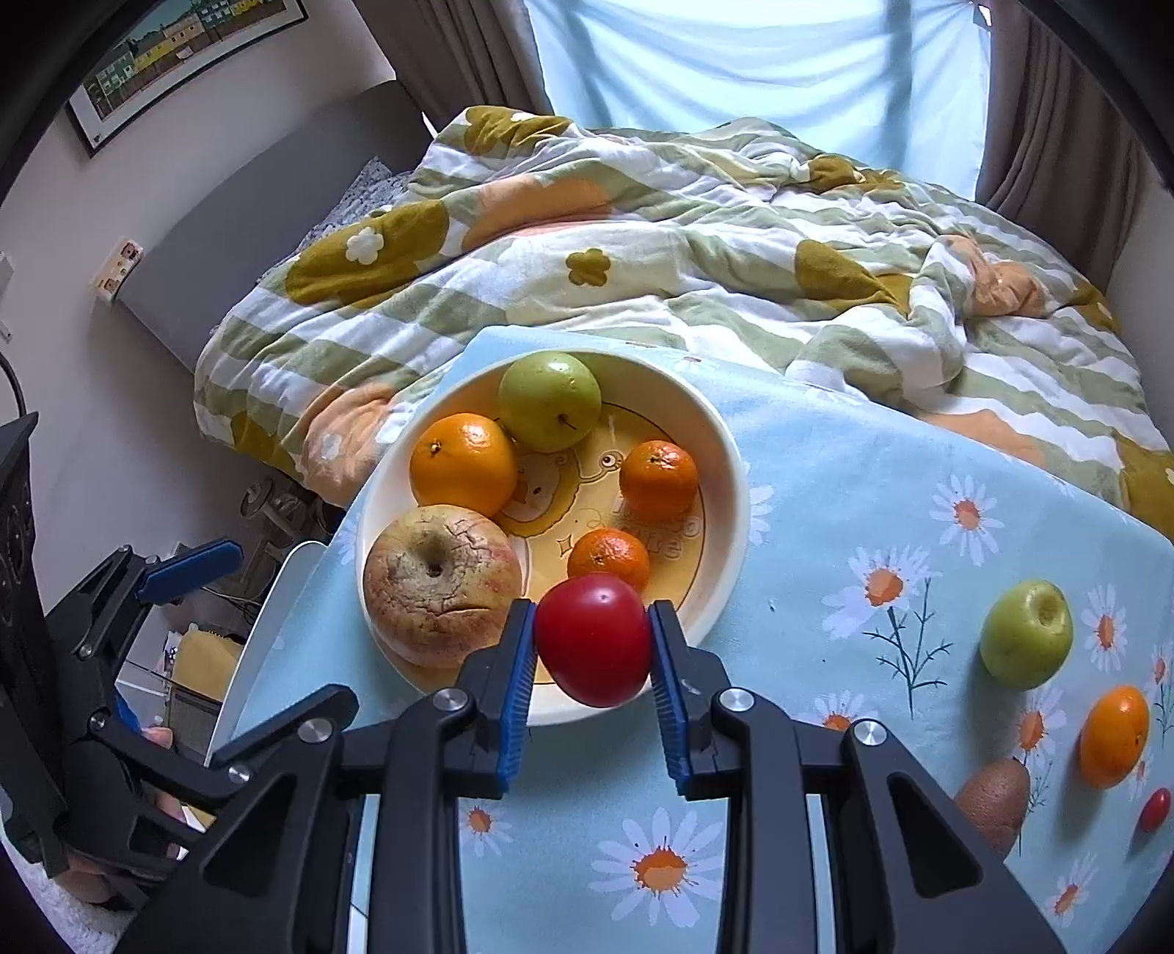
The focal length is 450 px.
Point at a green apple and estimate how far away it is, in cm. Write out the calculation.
Pixel: (548, 395)
Edges: (512, 363), (585, 436)
Span in pixels = √((585 - 512)² + (436 - 363)²) = 103 px
Physical span ≈ 5.5 cm
Depth = focal length × physical span / span in pixels = 450 × 5.5 / 103 = 24.0 cm
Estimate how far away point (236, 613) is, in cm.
100.8
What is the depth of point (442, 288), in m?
0.623
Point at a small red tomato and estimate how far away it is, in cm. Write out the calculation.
Pixel: (593, 637)
Edges: (540, 657), (649, 626)
Span in pixels = √((649 - 540)² + (657 - 626)²) = 113 px
Physical span ≈ 2.8 cm
Depth = focal length × physical span / span in pixels = 450 × 2.8 / 113 = 11.2 cm
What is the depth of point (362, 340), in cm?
64.0
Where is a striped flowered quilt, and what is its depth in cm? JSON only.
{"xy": [743, 243], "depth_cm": 54.1}
